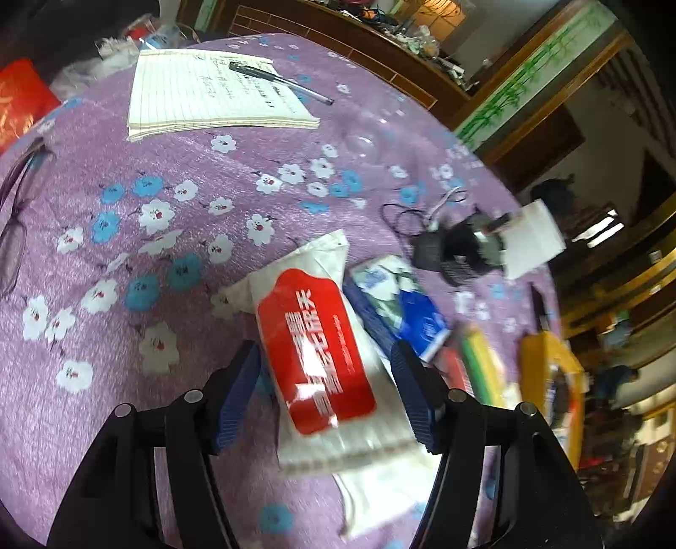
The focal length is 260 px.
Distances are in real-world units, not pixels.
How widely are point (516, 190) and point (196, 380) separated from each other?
5.448m

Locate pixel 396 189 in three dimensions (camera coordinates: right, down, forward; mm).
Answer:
(76, -93, 260)

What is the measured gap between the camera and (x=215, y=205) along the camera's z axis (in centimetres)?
15.6

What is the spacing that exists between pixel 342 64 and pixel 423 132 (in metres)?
0.217

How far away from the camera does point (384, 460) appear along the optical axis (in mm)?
101

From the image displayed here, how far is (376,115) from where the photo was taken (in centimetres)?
33.2

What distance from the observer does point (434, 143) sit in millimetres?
389

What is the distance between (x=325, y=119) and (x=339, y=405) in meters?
0.286

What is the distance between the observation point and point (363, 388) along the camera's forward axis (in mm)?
109

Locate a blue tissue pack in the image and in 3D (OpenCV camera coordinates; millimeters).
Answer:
[397,296], at (46, 12, 159)

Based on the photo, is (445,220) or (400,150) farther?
(400,150)

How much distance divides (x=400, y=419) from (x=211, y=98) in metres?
0.290

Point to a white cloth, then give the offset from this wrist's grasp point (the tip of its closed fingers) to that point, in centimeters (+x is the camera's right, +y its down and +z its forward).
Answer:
(380,490), offset (3.4, 9.2, -1.7)

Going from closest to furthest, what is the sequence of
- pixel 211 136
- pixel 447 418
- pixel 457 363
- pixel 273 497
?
1. pixel 447 418
2. pixel 273 497
3. pixel 457 363
4. pixel 211 136

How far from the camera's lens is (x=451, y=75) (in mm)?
727

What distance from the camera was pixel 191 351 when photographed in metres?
0.116

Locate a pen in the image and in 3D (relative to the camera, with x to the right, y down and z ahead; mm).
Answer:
[262, 74], at (-77, -252, 245)

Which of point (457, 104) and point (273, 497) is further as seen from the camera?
point (457, 104)

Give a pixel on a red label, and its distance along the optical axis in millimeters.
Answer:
(317, 355), 111 millimeters

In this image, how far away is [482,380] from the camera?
0.149m

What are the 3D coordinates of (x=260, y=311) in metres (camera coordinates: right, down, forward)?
(-0.030, 0.016, 0.118)
